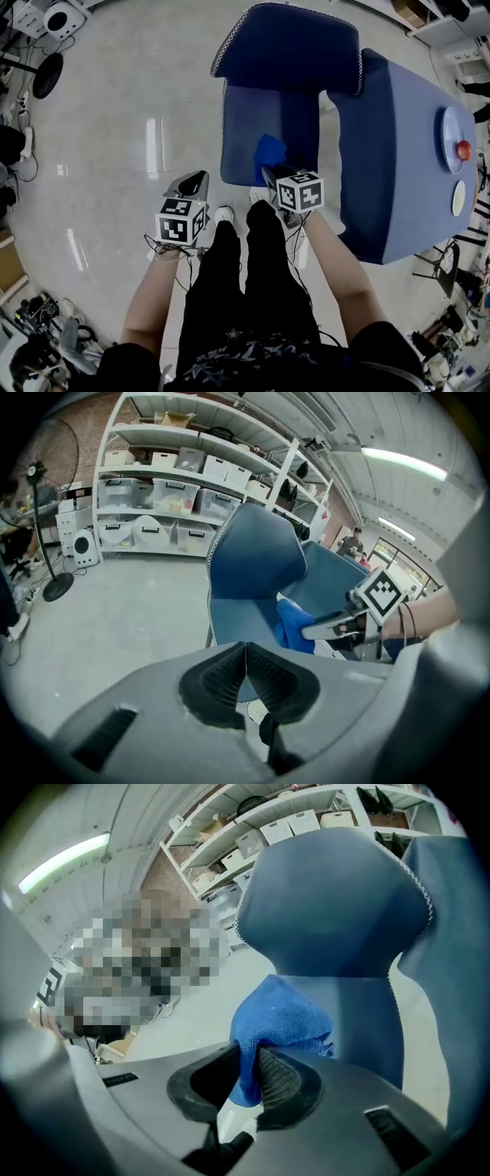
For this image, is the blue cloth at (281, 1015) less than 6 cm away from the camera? no
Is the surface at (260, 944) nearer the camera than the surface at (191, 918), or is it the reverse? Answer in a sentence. The surface at (260, 944) is nearer.
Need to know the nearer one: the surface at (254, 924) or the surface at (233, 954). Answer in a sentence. The surface at (254, 924) is nearer the lens.
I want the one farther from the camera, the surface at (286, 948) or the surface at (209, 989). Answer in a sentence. The surface at (209, 989) is the farther one.
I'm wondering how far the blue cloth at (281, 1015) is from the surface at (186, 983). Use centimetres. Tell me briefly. Straight line: 212.9 cm.
